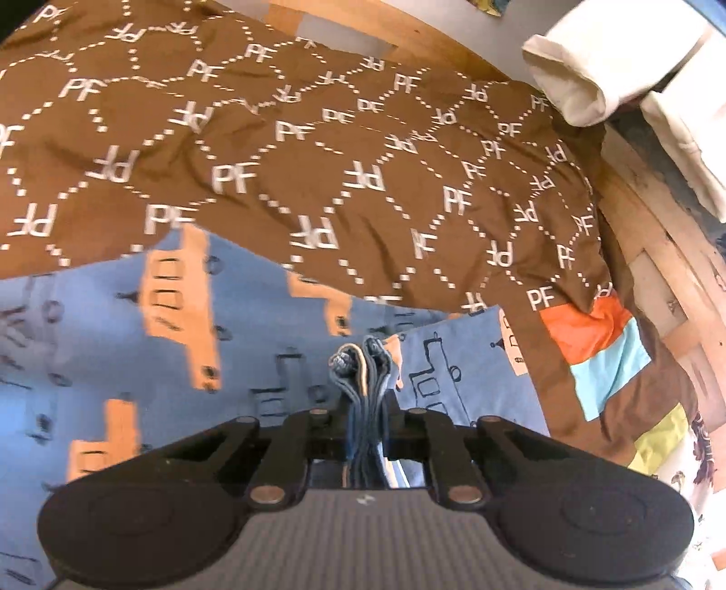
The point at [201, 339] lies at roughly 16.4 cm from the camera.
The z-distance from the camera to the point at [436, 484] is 6.4 cm.
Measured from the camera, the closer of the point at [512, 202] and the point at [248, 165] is the point at [248, 165].
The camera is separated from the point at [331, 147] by 24.6 cm.
